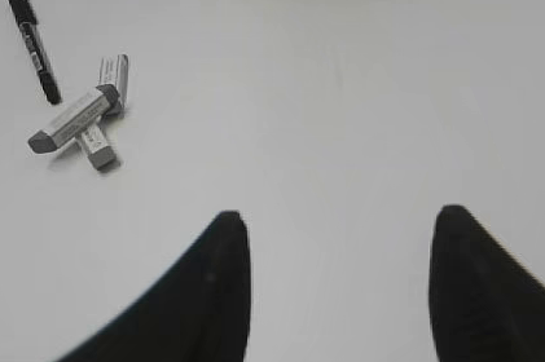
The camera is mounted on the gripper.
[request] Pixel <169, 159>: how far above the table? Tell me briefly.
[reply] Its height is 0.0 centimeters.
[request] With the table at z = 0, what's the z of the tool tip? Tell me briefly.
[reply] I'd estimate 22.1 centimeters.
